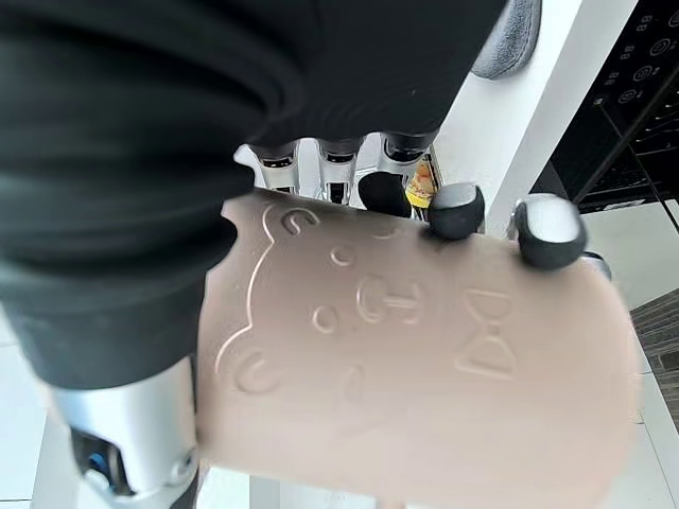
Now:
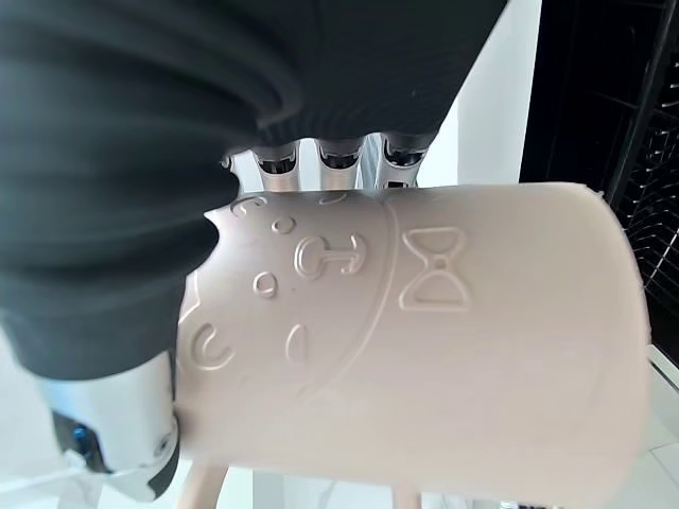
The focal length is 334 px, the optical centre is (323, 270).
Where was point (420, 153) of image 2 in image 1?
on the gripper
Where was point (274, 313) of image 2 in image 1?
moved
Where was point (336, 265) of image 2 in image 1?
moved
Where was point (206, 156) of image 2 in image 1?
on the gripper
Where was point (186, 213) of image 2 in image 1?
on the gripper
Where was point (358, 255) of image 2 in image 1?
moved
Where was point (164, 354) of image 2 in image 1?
on the gripper
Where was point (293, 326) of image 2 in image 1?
moved
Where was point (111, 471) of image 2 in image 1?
on the gripper
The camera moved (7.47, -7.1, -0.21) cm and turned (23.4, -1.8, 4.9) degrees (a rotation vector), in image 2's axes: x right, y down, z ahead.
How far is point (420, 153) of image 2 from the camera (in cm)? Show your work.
Same point in image 1: it moves with the camera, so can't triangulate
Depth by eye ≈ 11.6 cm
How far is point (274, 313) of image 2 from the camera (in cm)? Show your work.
Same point in image 1: it moved, so can't triangulate
Depth by eye ≈ 8.7 cm
